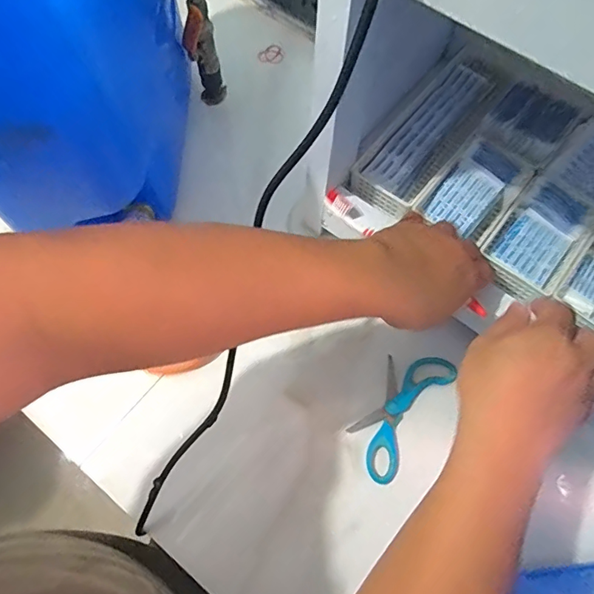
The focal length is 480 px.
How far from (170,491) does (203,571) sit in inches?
3.04

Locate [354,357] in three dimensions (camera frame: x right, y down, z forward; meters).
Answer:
(0.061, 0.064, 0.505)

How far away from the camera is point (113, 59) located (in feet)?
1.213

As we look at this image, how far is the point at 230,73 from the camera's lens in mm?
661

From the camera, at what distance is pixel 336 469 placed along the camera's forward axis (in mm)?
466

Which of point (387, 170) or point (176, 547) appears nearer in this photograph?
point (176, 547)

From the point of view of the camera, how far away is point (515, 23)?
9.72 inches

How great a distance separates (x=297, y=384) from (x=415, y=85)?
35.8cm

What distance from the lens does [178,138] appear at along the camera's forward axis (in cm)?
51.9

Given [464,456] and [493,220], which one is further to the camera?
[493,220]

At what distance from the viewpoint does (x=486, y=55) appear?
0.554 m

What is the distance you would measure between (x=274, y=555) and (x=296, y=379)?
16.5 cm

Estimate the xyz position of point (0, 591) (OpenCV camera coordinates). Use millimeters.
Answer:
(-185, 184, 297)

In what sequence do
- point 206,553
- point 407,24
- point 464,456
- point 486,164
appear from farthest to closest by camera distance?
point 407,24 > point 486,164 > point 206,553 > point 464,456

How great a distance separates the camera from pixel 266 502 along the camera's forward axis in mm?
459

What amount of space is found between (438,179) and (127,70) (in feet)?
1.011

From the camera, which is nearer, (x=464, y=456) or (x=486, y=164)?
(x=464, y=456)

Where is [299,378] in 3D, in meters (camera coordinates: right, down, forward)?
(0.003, 0.086, 0.503)

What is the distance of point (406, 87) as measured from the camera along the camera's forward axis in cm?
53.2

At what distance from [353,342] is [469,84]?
12.95 inches

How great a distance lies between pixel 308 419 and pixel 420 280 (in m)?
0.213

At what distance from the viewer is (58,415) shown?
0.449 meters

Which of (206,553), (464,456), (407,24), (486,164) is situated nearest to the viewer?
(464,456)
